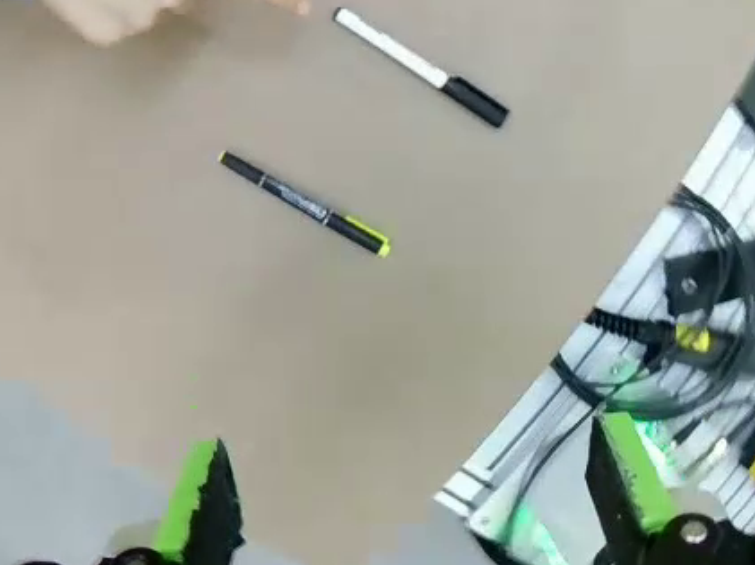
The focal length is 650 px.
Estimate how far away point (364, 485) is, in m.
0.488
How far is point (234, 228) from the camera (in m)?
0.452
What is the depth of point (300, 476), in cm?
48.5
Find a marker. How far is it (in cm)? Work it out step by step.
Location: (347, 226)
Edge pixels: (220, 155), (390, 251)
Size in the image = √((390 - 220)² + (251 - 155)²) = 195 px
True size ≈ 13.5 cm
Depth = focal length × true size / size in the image = 650 × 13.5 / 195 = 45.0 cm
